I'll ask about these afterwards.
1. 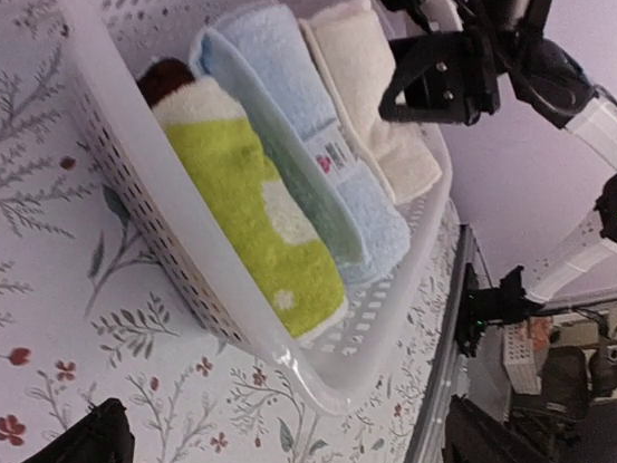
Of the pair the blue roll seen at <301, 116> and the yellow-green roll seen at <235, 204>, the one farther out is the blue roll.
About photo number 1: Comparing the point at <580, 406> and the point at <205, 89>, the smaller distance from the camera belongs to the point at <205, 89>.
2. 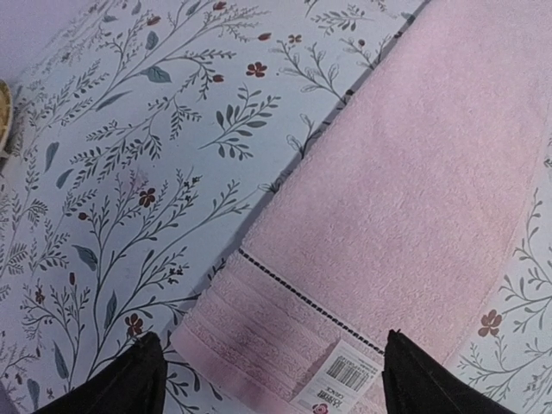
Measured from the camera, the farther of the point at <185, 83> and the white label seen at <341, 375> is the point at <185, 83>.
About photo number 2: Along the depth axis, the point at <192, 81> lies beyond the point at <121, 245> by 1.2 inches.
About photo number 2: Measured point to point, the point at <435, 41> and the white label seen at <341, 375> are 10.6 inches apart.
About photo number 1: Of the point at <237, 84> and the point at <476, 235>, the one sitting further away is the point at <476, 235>.
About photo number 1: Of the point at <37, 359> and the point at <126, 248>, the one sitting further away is the point at <126, 248>.
